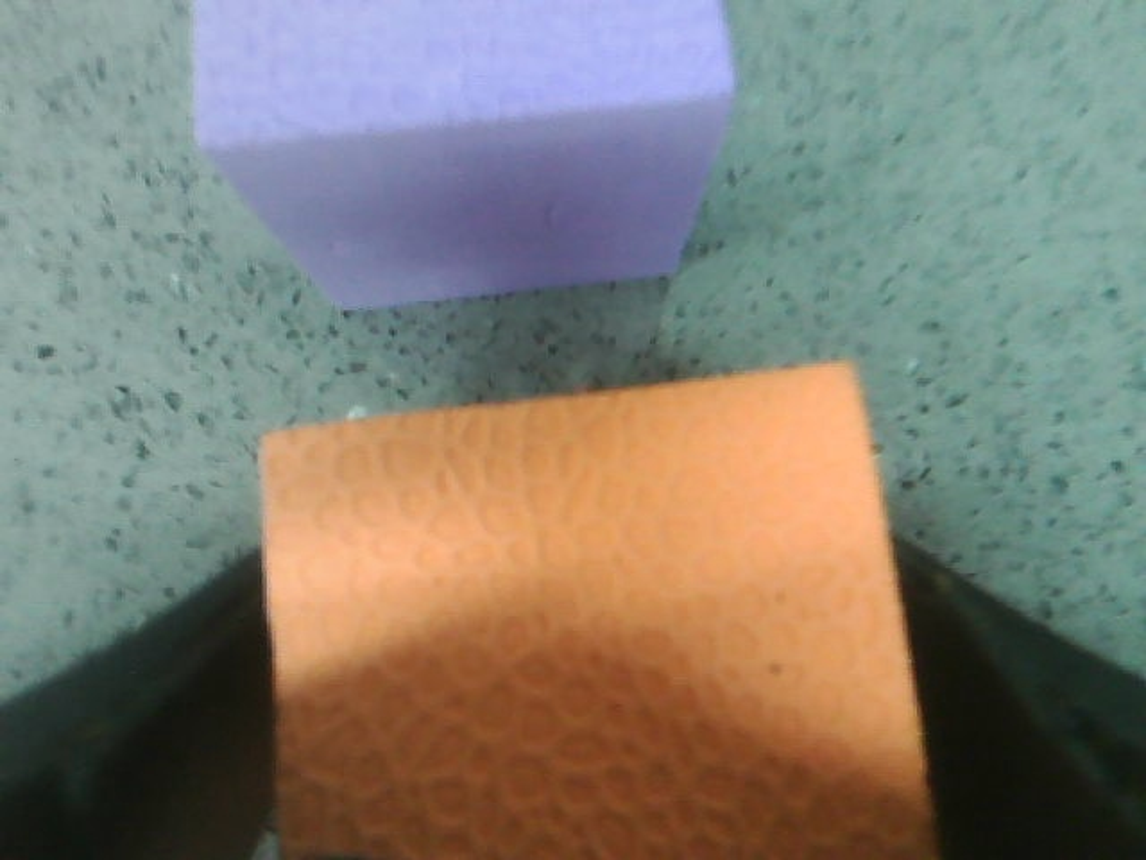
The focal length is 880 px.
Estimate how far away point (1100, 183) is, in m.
0.160
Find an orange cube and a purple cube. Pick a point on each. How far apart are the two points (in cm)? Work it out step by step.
Orange cube: pixel (573, 610), depth ≈ 8.0 cm
Purple cube: pixel (468, 144), depth ≈ 10.3 cm
Offset in the image plane ≈ 5.0 cm
Depth offset = 10.3 − 8.0 = 2.3 cm
Distance = √(offset in the image plane² + depth offset²) = √(5.0² + 2.3²) = 5.5 cm
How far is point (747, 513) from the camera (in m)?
0.084
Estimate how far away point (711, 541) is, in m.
0.083
